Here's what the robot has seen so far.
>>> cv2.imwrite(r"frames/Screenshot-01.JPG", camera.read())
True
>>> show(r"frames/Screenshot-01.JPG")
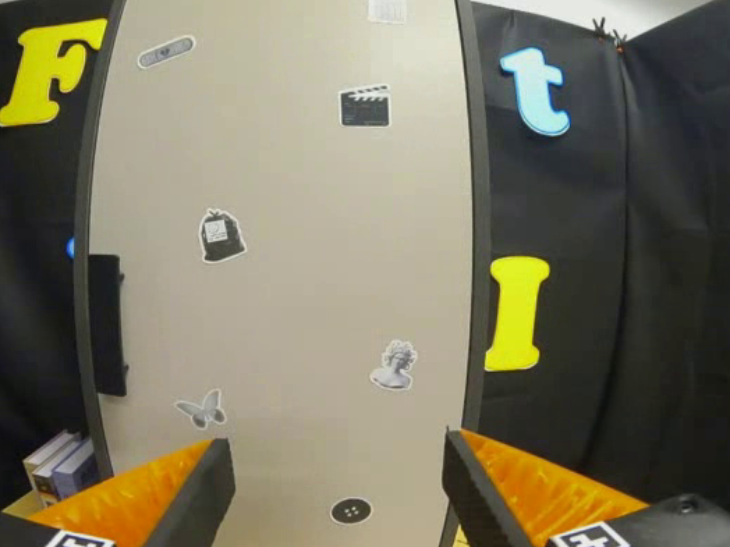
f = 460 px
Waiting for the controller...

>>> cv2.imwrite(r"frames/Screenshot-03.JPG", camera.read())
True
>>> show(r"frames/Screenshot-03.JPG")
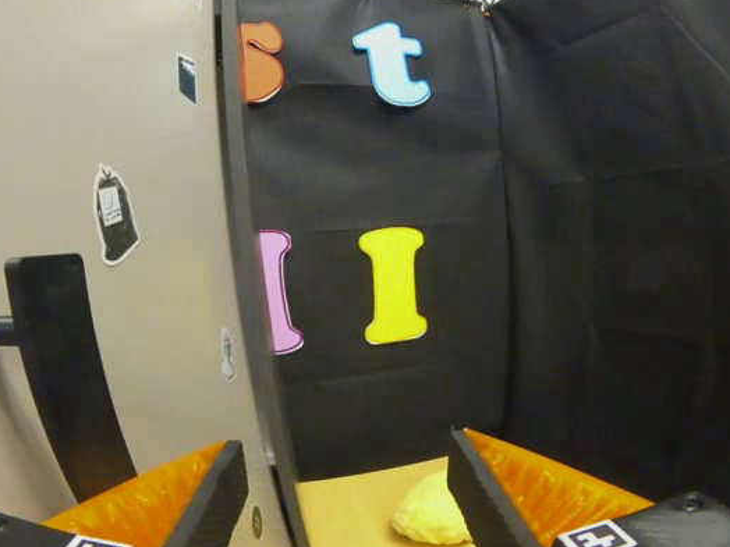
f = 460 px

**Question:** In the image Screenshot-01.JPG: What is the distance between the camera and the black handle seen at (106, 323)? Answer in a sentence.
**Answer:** The distance between the lens and the black handle seen at (106, 323) is 36.4 centimeters.

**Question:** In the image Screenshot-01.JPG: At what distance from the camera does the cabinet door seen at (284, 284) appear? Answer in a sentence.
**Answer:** The cabinet door seen at (284, 284) is at a depth of 38.7 centimeters.

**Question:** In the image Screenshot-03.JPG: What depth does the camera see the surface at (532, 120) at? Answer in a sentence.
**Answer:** The distance between the lens and the surface at (532, 120) is 114.3 centimeters.

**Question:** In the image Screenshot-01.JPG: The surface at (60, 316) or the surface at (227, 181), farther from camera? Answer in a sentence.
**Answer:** Between the surface at (60, 316) and the surface at (227, 181), the object deeper in the scene is the surface at (60, 316).

